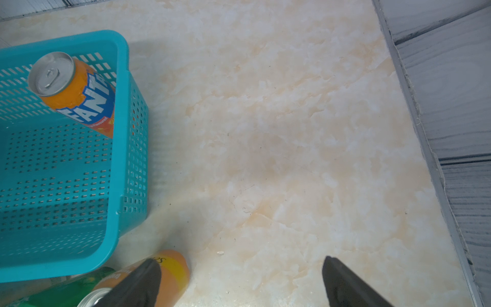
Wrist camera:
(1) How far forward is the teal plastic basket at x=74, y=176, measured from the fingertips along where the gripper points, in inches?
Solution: 7.3
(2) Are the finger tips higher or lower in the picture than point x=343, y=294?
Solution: higher
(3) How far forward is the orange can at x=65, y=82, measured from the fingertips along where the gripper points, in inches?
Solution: 5.5
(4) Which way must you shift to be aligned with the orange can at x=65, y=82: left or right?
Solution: left
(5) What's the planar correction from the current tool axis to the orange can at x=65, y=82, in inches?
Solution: 7.7 to the left, 3.0 up
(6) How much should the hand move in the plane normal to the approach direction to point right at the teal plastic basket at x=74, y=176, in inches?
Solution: 11.3 to the left, 2.4 down
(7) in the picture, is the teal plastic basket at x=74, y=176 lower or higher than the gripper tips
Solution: higher
